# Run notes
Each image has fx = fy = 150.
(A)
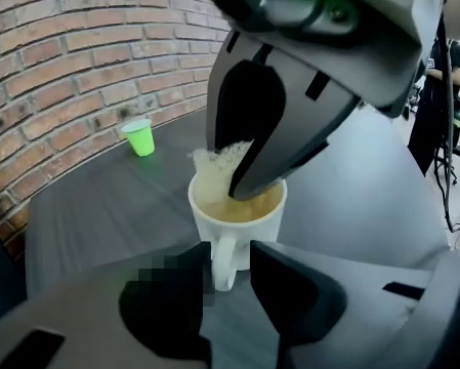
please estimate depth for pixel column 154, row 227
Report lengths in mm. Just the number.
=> 216
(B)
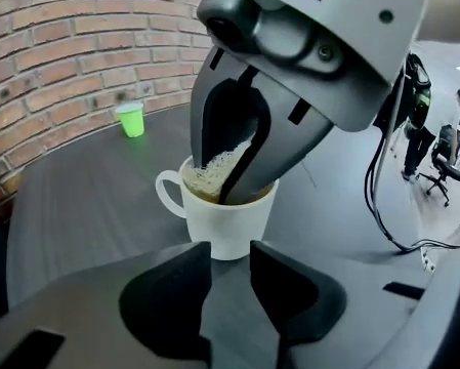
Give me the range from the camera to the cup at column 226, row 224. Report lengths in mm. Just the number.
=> 119
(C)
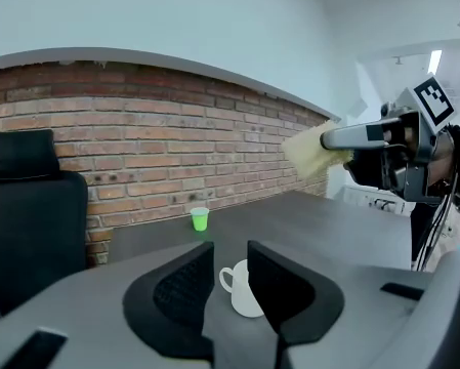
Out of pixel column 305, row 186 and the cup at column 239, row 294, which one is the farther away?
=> pixel column 305, row 186
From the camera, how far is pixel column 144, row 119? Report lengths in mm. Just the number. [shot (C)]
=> 590
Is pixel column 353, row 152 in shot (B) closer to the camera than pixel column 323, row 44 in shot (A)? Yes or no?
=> no
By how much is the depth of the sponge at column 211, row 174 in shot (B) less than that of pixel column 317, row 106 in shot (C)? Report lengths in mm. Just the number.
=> 969
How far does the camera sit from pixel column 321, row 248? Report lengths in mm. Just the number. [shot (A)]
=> 174
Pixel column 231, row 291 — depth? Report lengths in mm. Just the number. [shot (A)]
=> 153
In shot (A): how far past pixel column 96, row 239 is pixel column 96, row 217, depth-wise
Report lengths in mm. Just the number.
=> 31
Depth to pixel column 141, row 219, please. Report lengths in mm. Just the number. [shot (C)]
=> 661
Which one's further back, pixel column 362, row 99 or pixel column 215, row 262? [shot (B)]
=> pixel column 215, row 262
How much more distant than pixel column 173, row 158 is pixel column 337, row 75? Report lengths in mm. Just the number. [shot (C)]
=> 643
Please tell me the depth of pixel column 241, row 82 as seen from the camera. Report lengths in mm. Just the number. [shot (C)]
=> 731
